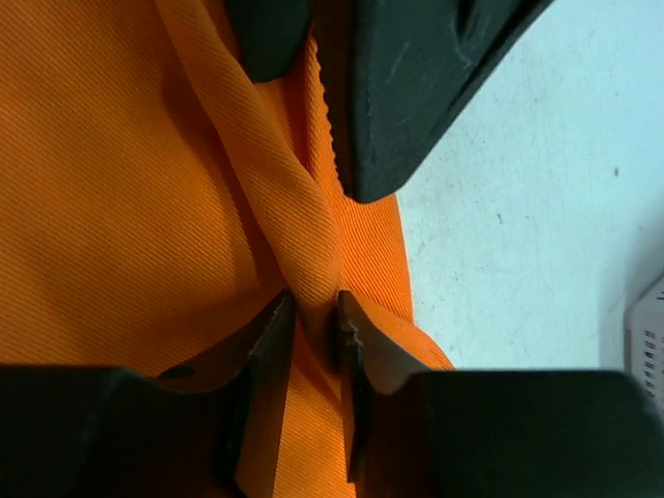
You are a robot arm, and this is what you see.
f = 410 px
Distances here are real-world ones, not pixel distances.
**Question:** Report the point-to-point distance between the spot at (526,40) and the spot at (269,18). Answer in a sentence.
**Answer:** Measured in 3D, the distance from the spot at (526,40) to the spot at (269,18) is 16.5 centimeters.

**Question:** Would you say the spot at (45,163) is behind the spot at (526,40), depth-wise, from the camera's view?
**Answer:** no

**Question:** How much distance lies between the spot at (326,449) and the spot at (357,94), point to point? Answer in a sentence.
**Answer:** A straight line from the spot at (326,449) to the spot at (357,94) would be 14.9 centimeters long.

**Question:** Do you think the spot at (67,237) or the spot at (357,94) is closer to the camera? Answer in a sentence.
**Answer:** Of the spot at (357,94) and the spot at (67,237), the one nearer the lens is the spot at (357,94).

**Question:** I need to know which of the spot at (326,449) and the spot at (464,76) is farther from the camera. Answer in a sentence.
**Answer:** Ranking the spot at (326,449) and the spot at (464,76) by depth, the farther comes out as the spot at (326,449).

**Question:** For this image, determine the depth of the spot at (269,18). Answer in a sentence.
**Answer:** The camera depth at the spot at (269,18) is 12.8 centimeters.

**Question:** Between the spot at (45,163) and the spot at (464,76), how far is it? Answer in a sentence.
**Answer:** The real-world distance between the spot at (464,76) and the spot at (45,163) is approximately 10.9 centimeters.

